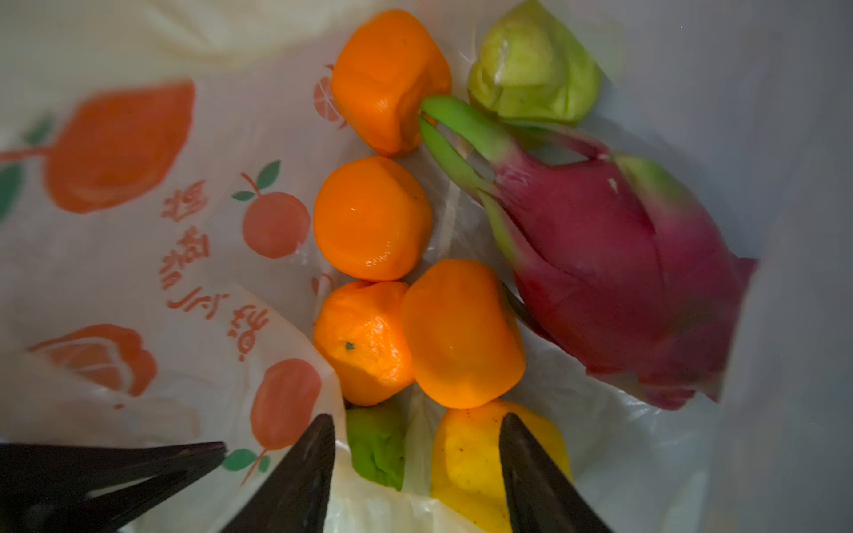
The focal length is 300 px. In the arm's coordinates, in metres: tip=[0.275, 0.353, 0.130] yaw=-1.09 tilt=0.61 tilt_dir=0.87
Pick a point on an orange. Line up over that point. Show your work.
Orange: at (460, 328)
Where the gripper would land: (447, 380)
Offset right in the picture: about 0.006 m
Offset up in the picture: about 0.024 m
Picture right, in the arm's axes = (cos(yaw), sin(yaw)) = (cos(-1.09), sin(-1.09)) = (0.462, -0.887)
Picture up, in the arm's axes = (-sin(yaw), cos(yaw)) = (0.887, 0.462)
Move = offset right * picture right + offset up * picture up = 0.006 * (0.462, -0.887) + 0.024 * (0.887, 0.462) = (0.024, 0.006) m
New position = tip + move = (0.275, 0.353) + (0.024, 0.006) = (0.299, 0.359) m
Length of the move = sqrt(0.024^2 + 0.006^2) = 0.025 m
Lined up before the move (within 0.02 m)? 0.025 >= 0.02, so no
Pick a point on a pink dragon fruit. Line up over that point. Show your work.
Pink dragon fruit: at (632, 280)
Where the gripper would land: (447, 380)
Offset right in the picture: about 0.074 m
Offset up in the picture: about 0.046 m
Picture right, in the arm's axes = (cos(yaw), sin(yaw)) = (cos(-1.09), sin(-1.09)) = (0.462, -0.887)
Picture up, in the arm's axes = (-sin(yaw), cos(yaw)) = (0.887, 0.462)
Move = offset right * picture right + offset up * picture up = 0.074 * (0.462, -0.887) + 0.046 * (0.887, 0.462) = (0.075, -0.044) m
New position = tip + move = (0.275, 0.353) + (0.075, -0.044) = (0.350, 0.309) m
Length of the move = sqrt(0.075^2 + (-0.044)^2) = 0.087 m
Lined up before the move (within 0.02 m)? 0.087 >= 0.02, so no
